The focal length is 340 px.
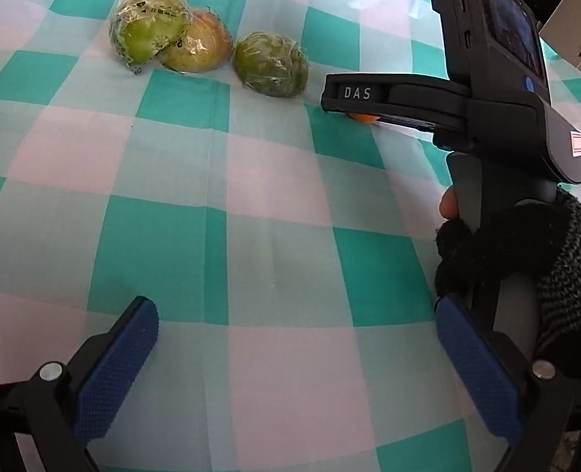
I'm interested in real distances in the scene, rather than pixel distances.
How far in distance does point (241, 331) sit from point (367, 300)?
0.066 m

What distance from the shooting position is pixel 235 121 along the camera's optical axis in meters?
0.201

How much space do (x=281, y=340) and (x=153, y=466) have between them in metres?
0.073

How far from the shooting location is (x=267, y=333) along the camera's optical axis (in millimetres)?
136

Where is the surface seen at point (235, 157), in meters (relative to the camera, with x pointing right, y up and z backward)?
(-0.031, 0.044, -0.184)

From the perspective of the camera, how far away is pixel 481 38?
0.110 meters

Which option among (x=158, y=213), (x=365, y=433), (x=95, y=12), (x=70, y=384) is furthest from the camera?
(x=95, y=12)

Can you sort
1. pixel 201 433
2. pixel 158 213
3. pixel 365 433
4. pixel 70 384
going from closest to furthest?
pixel 70 384 → pixel 201 433 → pixel 365 433 → pixel 158 213

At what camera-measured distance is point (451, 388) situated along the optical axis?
0.151 metres

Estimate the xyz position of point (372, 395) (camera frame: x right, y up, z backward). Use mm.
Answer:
(36, -71, -136)

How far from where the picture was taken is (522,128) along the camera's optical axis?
100mm

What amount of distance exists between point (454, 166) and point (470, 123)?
0.050 meters

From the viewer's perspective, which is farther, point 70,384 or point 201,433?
point 201,433

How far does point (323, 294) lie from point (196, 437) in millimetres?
86

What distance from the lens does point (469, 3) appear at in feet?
0.363

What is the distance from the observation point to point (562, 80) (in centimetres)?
29.3

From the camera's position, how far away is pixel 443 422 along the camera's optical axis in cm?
13.8

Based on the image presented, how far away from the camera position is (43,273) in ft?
0.358

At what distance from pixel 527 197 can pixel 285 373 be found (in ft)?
0.428

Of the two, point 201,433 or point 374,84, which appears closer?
point 201,433

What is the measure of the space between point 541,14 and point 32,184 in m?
3.109

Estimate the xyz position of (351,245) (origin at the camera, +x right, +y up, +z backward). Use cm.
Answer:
(3.3, -0.5, -18.1)

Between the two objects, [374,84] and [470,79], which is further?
[374,84]
